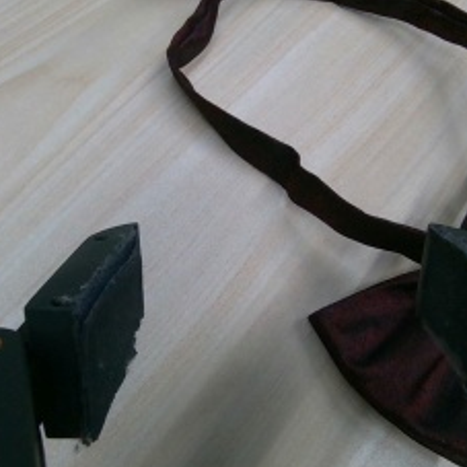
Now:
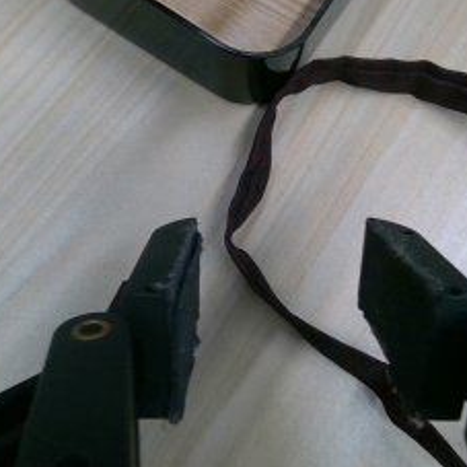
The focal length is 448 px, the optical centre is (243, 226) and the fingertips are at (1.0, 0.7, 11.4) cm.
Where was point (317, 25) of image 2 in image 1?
out of view
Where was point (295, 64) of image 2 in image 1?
out of view
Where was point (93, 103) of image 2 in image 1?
out of view
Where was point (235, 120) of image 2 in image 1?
[189, 5]
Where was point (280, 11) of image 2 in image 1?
out of view
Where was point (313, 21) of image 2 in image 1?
out of view
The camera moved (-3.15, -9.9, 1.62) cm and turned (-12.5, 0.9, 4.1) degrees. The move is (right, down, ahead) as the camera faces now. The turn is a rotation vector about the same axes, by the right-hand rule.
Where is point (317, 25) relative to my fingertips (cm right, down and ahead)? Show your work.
In image 1: out of view, so can't triangulate
Depth ≈ 13.0 cm
Right of the camera = (x − centre x) × depth ÷ focal length = (317 − 243) × 13.0 ÷ 448 = 2.1 cm
Down from the camera = (y − centre y) × depth ÷ focal length = (25 − 226) × 13.0 ÷ 448 = -5.8 cm
Offset = (right, down, depth) − fingertips = (2.1, -5.8, 13.0) − (1.0, 0.7, 11.4) = (1.1, -6.5, 1.6) cm
Between the fingers? no
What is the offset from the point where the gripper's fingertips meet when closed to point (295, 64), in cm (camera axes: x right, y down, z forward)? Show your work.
In image 1: out of view, so can't triangulate
Depth ≈ 14.1 cm
Right of the camera = (x − centre x) × depth ÷ focal length = (295 − 243) × 14.1 ÷ 448 = 1.6 cm
Down from the camera = (y − centre y) × depth ÷ focal length = (64 − 226) × 14.1 ÷ 448 = -5.1 cm
Offset = (right, down, depth) − fingertips = (1.6, -5.1, 14.1) − (1.0, 0.7, 11.4) = (0.6, -5.8, 2.7) cm
Between the fingers? no
